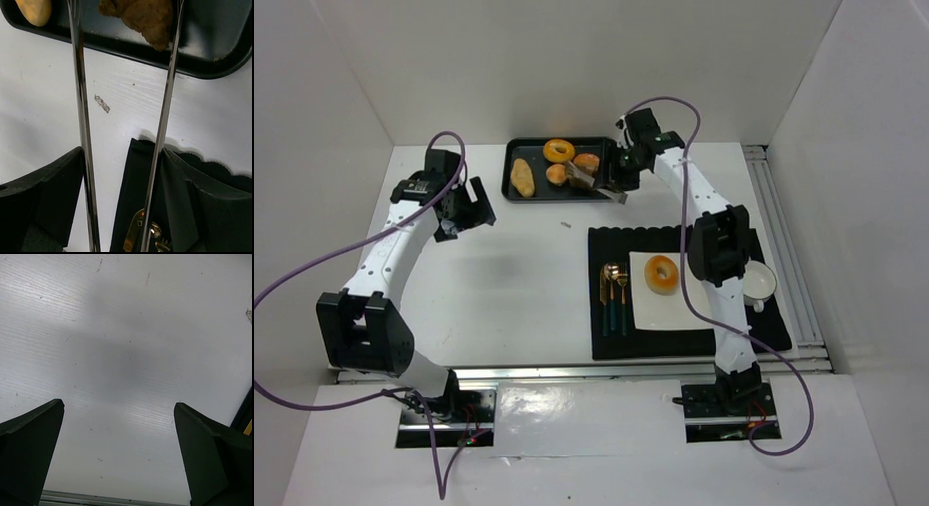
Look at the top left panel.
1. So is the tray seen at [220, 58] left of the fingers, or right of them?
right
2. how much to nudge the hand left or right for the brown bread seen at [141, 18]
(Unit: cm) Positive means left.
-1.5
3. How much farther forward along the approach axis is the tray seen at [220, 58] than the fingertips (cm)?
9.8
